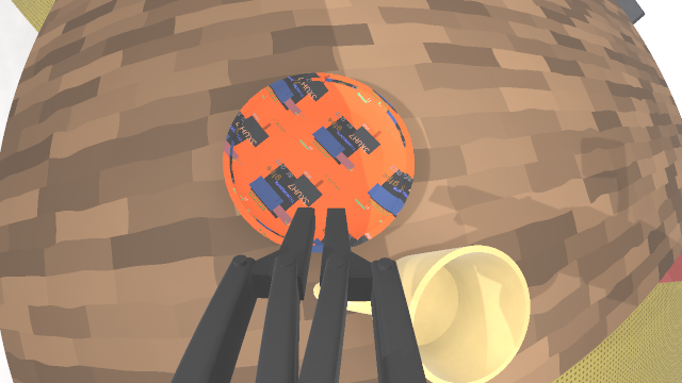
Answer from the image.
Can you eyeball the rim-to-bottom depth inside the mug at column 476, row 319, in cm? 7.4
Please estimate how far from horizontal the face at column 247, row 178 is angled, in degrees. 22
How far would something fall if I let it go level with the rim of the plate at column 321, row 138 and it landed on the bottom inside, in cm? 1.0
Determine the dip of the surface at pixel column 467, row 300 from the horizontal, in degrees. 89
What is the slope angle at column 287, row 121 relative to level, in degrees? 0
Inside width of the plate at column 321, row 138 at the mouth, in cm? 12.5
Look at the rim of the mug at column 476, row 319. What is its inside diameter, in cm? 6.5
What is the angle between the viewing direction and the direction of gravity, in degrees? 16
